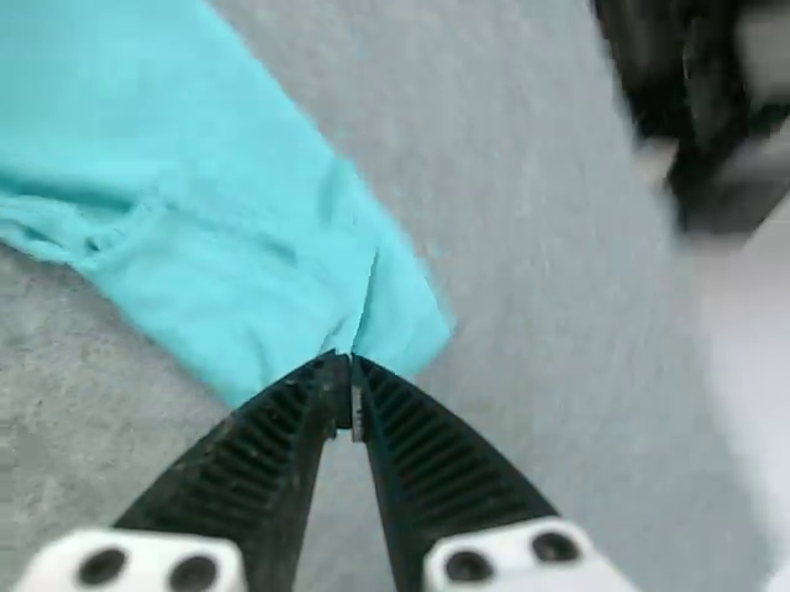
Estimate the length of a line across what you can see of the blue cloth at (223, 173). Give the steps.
Real size ~ 12.7 cm
Opposite edges: (96, 286), (297, 109)
Size in the image = sqrt((297 - 96)**2 + (286 - 109)**2) = 268 px
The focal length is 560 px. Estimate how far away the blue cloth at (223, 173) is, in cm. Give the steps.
Depth = focal length * real size / size in the image = 560 * 12.7 / 268 = 26.5 cm
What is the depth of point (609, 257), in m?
0.373
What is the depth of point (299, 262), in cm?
29.0
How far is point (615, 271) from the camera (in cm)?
37.6
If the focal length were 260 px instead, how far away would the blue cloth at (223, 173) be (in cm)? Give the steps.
Depth = focal length * real size / size in the image = 260 * 12.7 / 268 = 12.3 cm
